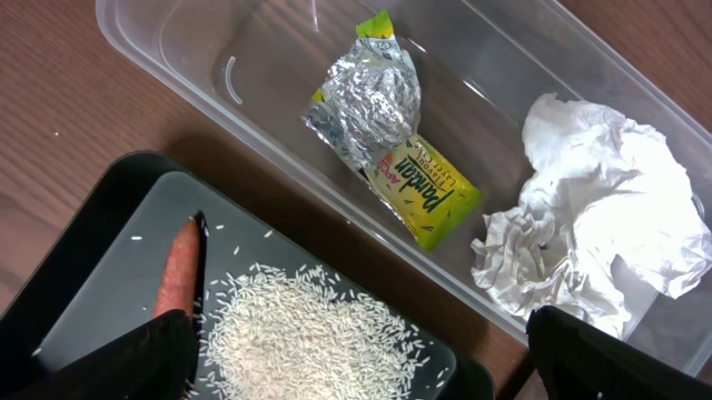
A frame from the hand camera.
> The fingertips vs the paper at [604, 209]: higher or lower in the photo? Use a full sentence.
In the photo, the fingertips appear lower than the paper at [604, 209].
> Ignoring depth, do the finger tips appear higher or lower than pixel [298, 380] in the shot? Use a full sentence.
In the shot, the finger tips appear higher than pixel [298, 380].
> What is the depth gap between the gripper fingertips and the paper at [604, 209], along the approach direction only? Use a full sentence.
Projected onto the approach axis, the distance from the fingertips to the paper at [604, 209] comes to 11.2 centimetres.
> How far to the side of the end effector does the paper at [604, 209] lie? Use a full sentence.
Relative to the jaws, the side-to-side position of the paper at [604, 209] is 14.2 centimetres right.
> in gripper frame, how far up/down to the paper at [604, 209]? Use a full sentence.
The up/down move of the end effector in its own frame that lines it up with the paper at [604, 209] is 2.3 centimetres down.
